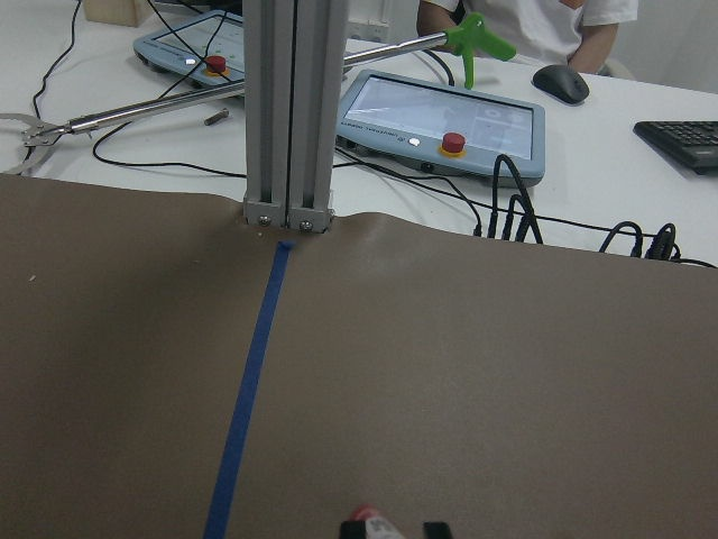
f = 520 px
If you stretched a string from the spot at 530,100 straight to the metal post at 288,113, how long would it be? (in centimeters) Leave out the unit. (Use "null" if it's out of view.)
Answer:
68.8
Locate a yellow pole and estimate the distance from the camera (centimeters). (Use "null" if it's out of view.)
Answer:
null
